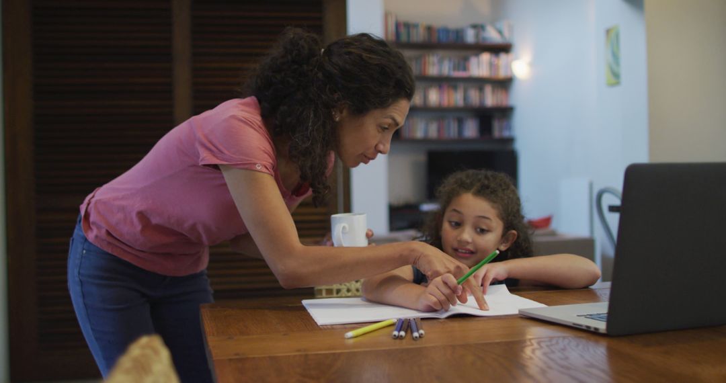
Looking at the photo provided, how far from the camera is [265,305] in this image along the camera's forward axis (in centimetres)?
132

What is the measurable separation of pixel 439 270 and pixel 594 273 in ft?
1.71

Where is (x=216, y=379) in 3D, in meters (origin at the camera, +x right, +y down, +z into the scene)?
(-0.17, 0.22, 0.76)

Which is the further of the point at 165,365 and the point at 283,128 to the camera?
the point at 283,128

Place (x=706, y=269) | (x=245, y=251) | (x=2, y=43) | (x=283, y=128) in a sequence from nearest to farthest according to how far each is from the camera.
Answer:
(x=706, y=269), (x=283, y=128), (x=245, y=251), (x=2, y=43)

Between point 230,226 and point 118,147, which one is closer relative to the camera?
point 230,226

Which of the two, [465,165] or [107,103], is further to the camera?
[465,165]

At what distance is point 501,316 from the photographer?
3.67 feet

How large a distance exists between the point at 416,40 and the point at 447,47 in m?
0.38

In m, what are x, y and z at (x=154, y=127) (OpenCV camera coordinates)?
(-1.09, -0.34, 3.40)

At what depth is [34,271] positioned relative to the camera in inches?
130

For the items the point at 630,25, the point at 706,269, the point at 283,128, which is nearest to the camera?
the point at 706,269

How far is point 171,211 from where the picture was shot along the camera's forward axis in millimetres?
1369

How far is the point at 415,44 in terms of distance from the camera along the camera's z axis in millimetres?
7211

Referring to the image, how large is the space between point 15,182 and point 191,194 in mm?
2384

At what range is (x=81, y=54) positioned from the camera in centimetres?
335

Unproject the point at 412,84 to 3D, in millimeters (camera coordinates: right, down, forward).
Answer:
(106, -229, 1391)

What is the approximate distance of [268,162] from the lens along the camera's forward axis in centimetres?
119

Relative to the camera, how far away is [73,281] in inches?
57.3

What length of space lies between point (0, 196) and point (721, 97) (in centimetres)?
433

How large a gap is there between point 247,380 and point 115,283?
79 cm

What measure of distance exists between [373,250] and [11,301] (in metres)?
2.78

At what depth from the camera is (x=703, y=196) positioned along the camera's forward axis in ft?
2.95
